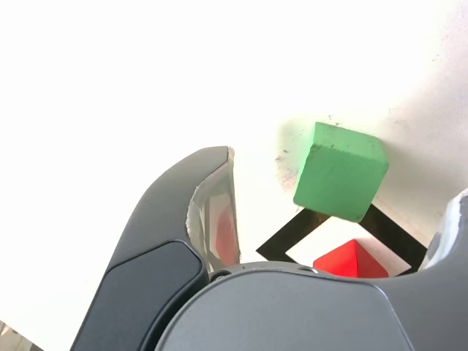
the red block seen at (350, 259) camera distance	20 cm
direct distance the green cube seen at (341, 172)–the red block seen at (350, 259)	8 cm
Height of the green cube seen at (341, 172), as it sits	4 cm
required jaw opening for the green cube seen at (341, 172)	4 cm
